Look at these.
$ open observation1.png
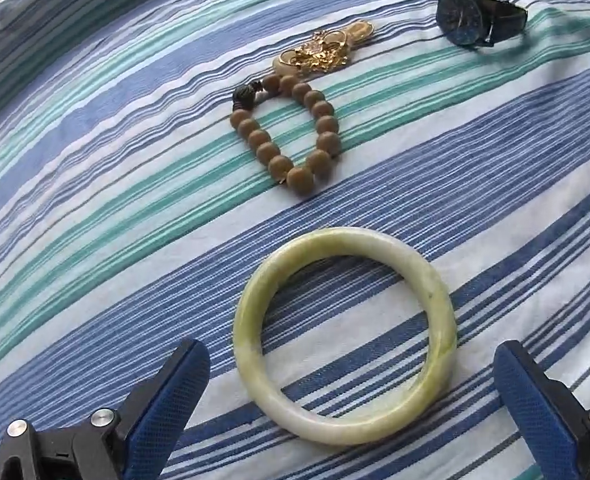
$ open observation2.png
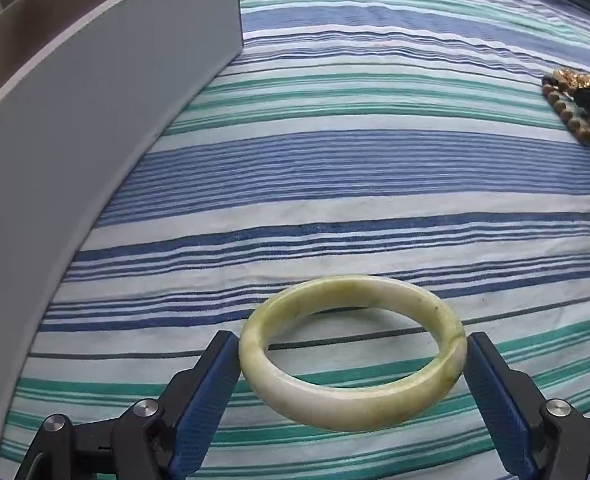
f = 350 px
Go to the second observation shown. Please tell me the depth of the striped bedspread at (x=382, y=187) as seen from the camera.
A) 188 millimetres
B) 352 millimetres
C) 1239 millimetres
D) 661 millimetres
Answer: A
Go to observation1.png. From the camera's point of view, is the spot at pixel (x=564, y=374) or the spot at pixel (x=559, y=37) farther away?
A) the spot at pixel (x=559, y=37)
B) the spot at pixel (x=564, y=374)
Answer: A
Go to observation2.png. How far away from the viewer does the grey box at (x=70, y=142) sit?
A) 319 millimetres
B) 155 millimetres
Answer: B
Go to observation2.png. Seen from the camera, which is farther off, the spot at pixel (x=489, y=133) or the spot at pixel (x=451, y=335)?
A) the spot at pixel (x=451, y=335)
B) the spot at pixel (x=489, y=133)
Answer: B
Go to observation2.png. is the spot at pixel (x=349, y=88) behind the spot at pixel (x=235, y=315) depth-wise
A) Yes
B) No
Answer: A
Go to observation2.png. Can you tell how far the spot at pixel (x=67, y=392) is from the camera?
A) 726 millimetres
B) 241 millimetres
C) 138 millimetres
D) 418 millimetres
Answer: C
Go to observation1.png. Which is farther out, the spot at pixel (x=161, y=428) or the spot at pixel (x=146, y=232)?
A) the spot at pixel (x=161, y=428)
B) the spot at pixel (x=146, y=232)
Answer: B
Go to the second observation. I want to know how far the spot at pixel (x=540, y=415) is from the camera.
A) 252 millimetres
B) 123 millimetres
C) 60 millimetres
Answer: C
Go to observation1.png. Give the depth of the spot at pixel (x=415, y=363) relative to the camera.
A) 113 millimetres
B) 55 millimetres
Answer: A
